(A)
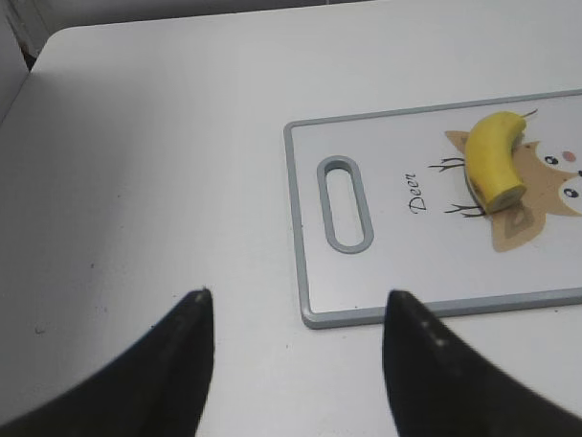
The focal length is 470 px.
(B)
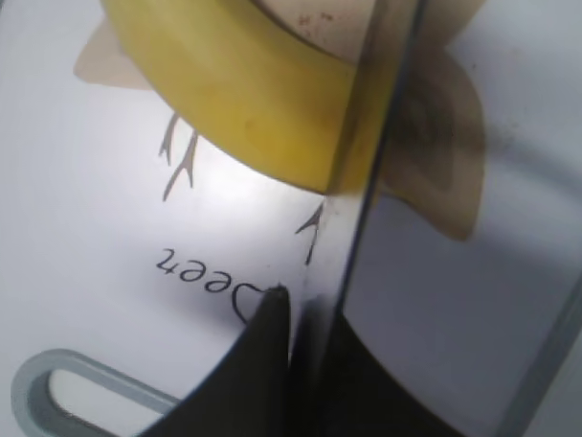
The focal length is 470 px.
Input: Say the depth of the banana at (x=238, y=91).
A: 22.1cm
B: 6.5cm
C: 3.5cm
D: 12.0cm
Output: D: 12.0cm
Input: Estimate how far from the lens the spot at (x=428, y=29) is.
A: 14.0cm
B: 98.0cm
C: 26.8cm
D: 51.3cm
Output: A: 14.0cm
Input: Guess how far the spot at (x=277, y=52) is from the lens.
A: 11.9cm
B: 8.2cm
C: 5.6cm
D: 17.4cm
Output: A: 11.9cm
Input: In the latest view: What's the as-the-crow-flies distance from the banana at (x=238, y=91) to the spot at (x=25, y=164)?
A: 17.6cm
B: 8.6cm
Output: B: 8.6cm
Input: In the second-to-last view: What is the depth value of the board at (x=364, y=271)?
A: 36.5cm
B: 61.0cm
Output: A: 36.5cm
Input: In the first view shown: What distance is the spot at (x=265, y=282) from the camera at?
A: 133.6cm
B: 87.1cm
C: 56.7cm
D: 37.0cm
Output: D: 37.0cm
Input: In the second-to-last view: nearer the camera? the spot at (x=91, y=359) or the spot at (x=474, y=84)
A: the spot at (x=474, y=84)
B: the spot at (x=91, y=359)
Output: B: the spot at (x=91, y=359)
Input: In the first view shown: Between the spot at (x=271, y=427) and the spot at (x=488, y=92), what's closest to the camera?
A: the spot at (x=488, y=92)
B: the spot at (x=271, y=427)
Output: B: the spot at (x=271, y=427)
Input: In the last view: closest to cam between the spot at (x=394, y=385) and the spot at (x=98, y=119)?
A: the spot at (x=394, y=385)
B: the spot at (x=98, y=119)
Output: A: the spot at (x=394, y=385)
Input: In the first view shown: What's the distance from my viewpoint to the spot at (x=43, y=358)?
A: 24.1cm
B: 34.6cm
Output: B: 34.6cm
